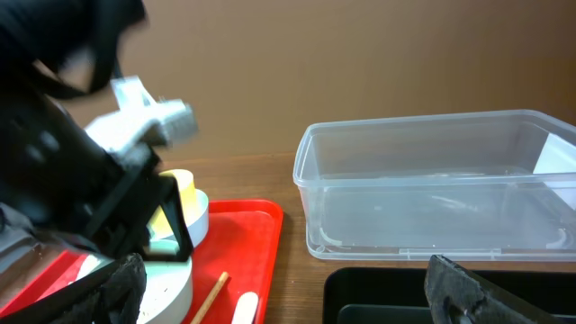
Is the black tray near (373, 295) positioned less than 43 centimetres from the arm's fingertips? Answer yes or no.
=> yes
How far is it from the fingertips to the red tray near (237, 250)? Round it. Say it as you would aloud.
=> thirty centimetres
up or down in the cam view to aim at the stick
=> down
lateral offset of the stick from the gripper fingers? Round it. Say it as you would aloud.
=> left eight centimetres
